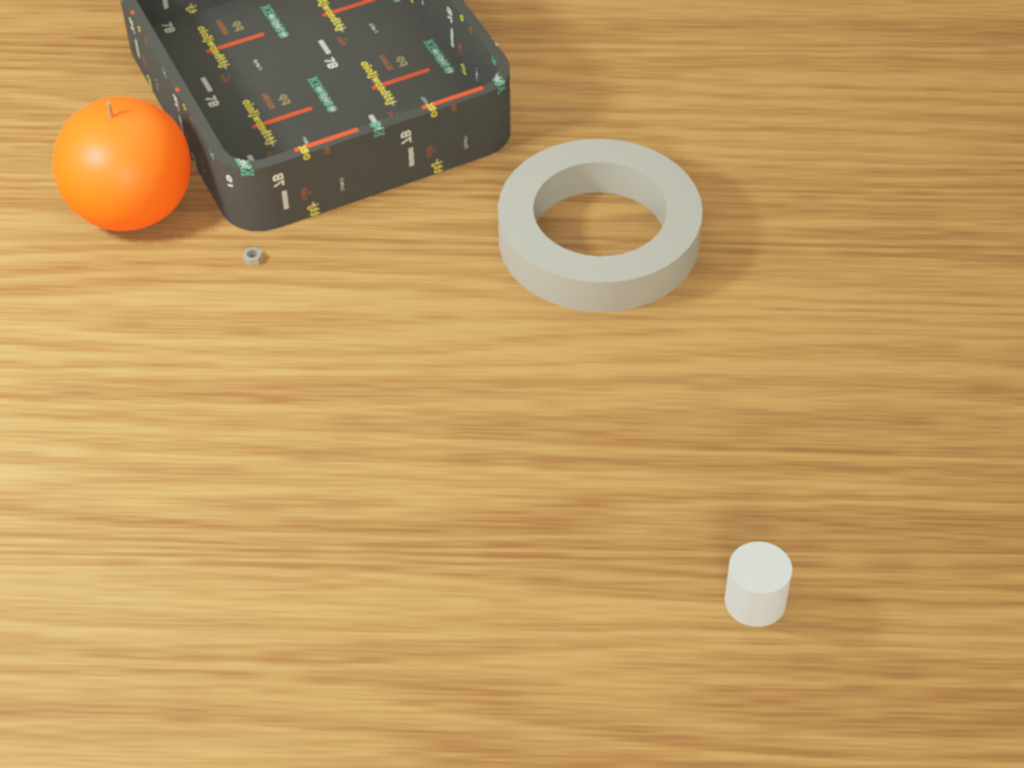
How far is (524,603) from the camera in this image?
948 millimetres

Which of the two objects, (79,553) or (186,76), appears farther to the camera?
(186,76)

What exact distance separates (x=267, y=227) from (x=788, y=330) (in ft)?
1.00

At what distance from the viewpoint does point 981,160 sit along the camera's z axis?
1149 mm

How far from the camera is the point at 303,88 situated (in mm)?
1193

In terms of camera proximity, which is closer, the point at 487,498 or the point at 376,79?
the point at 487,498

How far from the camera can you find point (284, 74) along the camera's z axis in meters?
1.20

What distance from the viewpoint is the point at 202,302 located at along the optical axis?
1081mm

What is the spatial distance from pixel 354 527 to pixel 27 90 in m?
0.40

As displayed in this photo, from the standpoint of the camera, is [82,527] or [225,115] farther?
[225,115]

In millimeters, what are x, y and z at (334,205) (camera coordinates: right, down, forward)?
(-104, -104, 1126)

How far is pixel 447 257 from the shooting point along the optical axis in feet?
3.61

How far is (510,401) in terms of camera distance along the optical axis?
1031 millimetres

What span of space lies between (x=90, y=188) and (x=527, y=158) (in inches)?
10.19

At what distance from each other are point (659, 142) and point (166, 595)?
0.42 meters

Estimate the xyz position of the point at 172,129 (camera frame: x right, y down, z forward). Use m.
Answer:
(-0.192, -0.144, 1.089)

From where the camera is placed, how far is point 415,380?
1.04 metres
